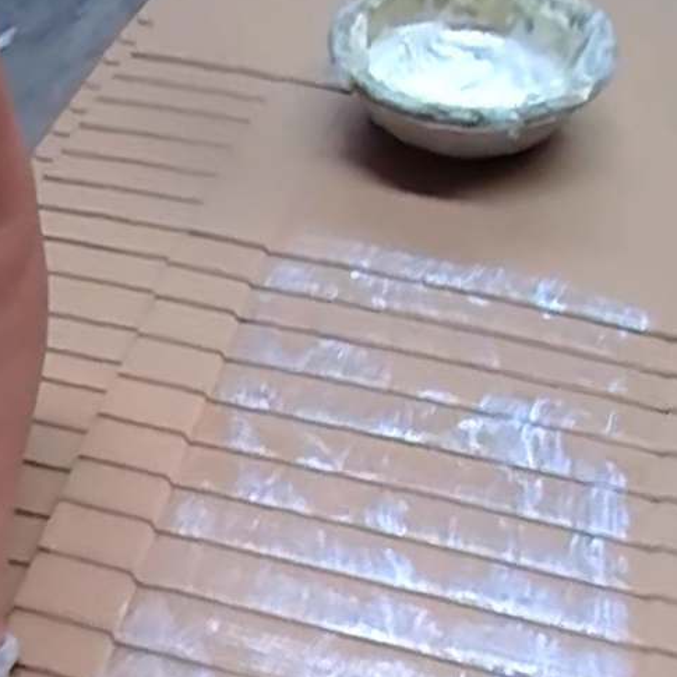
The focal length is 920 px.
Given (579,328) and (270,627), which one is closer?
(270,627)

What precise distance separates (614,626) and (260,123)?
437mm

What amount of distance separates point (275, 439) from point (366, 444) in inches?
2.03

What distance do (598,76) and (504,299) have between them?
0.173m

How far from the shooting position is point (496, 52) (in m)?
0.713

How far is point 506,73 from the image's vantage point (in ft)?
2.316

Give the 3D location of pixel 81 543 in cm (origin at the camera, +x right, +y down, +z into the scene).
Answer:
(-13.9, 11.1, 49.9)

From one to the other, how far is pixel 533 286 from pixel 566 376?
0.217 feet

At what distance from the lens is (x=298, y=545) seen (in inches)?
19.05

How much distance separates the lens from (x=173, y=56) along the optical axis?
0.760 metres

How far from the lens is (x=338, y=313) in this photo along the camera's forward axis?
1.861 ft

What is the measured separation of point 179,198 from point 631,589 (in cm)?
40.4

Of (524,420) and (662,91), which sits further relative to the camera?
(662,91)

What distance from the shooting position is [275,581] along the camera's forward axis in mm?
474

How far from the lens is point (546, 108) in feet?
1.904

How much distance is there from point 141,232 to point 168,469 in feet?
0.629

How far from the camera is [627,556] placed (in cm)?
47.4

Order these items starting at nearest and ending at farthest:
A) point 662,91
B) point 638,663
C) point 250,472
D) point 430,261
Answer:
point 638,663 < point 250,472 < point 430,261 < point 662,91

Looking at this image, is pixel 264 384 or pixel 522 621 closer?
pixel 522 621

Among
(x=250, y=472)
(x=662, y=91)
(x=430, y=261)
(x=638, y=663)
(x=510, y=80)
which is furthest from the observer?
(x=662, y=91)

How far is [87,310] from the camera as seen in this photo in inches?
23.67

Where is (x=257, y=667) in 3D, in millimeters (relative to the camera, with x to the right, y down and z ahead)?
(-40, 162, 454)

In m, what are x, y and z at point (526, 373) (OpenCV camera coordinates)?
(0.110, 0.020, 0.533)
